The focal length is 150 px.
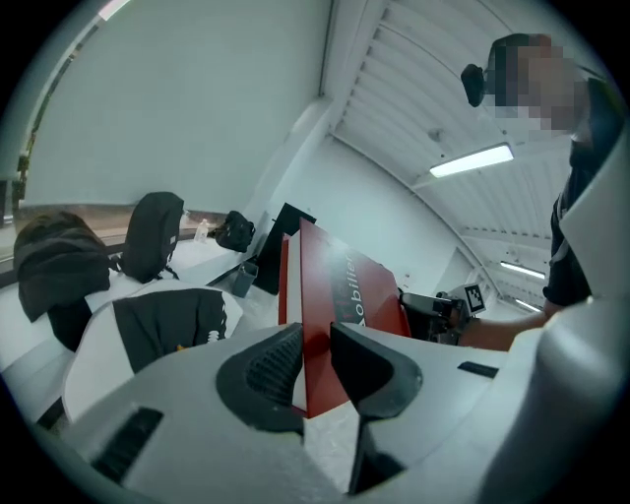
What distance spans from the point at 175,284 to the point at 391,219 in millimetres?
3207

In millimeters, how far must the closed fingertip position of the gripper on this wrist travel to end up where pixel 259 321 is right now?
1328

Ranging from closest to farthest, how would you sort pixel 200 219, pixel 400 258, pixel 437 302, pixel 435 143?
pixel 437 302, pixel 200 219, pixel 435 143, pixel 400 258

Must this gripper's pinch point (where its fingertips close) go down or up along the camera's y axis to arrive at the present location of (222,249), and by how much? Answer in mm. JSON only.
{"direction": "up", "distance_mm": 78}

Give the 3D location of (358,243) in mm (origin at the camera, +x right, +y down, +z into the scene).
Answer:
(872, -167, 2792)

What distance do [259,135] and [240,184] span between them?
462mm

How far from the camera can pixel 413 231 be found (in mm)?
2817

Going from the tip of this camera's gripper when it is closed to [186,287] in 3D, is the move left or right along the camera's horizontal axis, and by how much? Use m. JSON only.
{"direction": "left", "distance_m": 0.523}

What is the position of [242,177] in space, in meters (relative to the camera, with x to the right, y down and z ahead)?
(-0.633, -0.669, 1.178)

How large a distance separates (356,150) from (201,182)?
109.93 inches

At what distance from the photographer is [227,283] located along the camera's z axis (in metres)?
1.441

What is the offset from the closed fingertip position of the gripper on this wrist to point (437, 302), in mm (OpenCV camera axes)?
(221, 40, 110)

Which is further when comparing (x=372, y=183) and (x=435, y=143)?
(x=372, y=183)

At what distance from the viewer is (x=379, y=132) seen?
1.914m

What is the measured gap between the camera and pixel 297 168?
1982 millimetres

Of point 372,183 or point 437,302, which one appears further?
point 372,183

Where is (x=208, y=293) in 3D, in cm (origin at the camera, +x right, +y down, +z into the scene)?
(-46.2, 18.3, 56.3)

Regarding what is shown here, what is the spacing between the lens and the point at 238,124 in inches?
28.38

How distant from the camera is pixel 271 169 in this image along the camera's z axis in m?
1.531

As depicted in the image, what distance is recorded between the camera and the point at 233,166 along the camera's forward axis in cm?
97.0

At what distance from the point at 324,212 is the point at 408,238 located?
186.2 centimetres

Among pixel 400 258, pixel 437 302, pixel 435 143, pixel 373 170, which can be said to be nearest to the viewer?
pixel 437 302

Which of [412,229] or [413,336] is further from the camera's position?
[412,229]

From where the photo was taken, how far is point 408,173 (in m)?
2.430

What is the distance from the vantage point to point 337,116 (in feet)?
6.240

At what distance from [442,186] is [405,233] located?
46.73 inches

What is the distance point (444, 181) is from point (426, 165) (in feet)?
1.450
